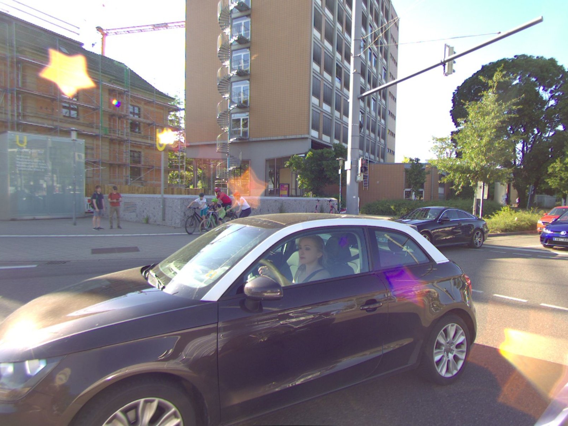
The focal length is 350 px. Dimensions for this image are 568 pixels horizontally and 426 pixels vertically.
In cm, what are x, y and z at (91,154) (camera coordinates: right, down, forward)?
(-1550, -451, 2881)

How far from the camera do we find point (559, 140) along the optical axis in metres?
39.5

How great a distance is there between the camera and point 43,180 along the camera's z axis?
18.4 metres

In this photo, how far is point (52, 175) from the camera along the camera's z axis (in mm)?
18742

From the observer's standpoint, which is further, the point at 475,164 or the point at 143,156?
the point at 143,156

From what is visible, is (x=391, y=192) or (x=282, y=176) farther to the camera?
(x=282, y=176)

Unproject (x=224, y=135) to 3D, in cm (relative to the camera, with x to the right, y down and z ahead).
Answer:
(-714, -900, 4270)

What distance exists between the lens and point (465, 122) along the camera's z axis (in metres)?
16.3

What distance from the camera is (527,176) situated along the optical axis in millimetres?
41716

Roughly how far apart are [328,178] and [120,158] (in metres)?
19.7

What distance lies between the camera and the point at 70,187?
19.5 m

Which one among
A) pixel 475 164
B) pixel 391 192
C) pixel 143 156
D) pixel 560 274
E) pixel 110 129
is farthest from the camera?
pixel 391 192

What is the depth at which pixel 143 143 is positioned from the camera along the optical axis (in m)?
33.2

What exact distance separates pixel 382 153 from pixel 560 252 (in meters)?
59.6

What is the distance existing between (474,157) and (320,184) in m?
19.1

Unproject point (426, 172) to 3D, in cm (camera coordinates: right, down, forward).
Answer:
(1490, -404, 3631)

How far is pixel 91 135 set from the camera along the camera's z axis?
28.6m

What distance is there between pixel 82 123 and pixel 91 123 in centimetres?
87

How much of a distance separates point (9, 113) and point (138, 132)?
1030cm

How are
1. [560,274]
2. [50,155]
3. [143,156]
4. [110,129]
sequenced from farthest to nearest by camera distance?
[143,156] → [110,129] → [50,155] → [560,274]

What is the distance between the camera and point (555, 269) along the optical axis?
25.8 feet

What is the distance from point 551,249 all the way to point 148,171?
105 feet
